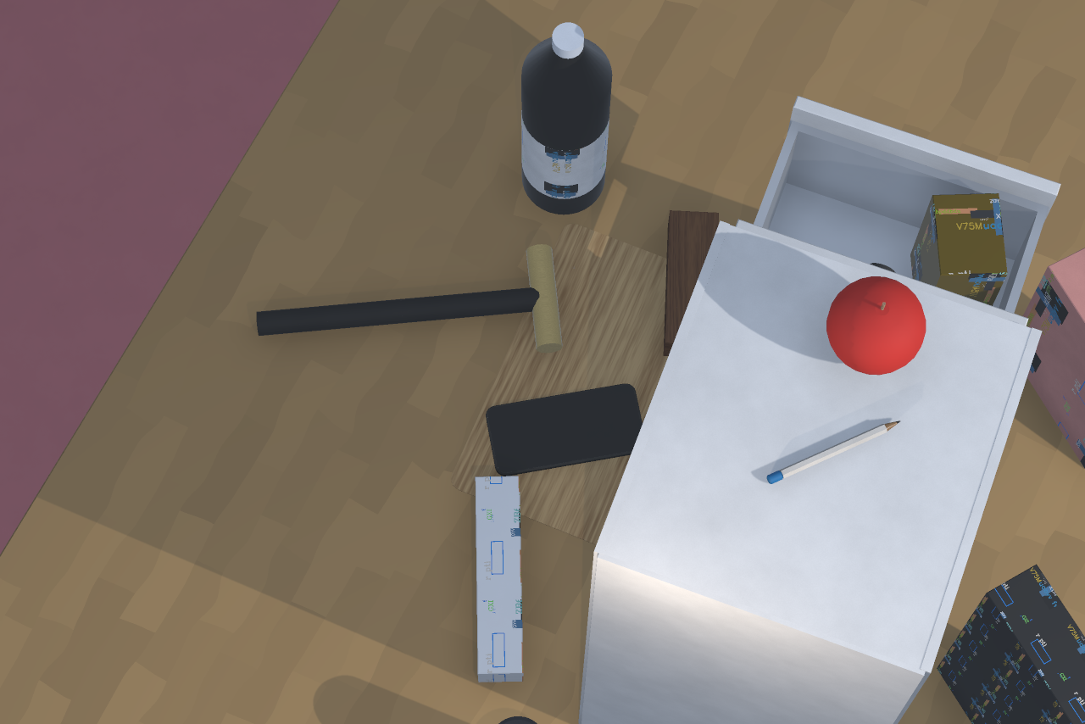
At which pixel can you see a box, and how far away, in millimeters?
[498, 579], 2416 millimeters

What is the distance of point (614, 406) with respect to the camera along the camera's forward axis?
250.9 cm

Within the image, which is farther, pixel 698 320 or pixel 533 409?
pixel 533 409

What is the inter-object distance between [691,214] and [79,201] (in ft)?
3.988

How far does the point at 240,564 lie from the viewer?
2.458 metres

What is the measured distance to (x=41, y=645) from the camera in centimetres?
242.8

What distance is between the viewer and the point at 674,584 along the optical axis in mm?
1836

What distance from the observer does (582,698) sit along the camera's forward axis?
2.297 m

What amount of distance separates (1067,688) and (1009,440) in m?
0.428

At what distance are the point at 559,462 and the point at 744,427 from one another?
0.625 m

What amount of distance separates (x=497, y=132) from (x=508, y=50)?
3.89 inches

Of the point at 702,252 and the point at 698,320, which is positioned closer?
the point at 698,320

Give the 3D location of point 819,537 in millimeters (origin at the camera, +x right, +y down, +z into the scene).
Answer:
(207, 131, 1850)

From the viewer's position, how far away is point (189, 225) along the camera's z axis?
3.450 meters

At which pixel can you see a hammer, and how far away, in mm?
(437, 308), 2529 mm

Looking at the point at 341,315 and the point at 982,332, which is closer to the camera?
the point at 982,332

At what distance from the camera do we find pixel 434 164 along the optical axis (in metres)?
2.614

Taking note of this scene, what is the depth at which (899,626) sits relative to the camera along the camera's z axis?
1.826 meters

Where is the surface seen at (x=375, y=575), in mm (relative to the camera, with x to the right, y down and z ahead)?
(-166, 212, 2455)
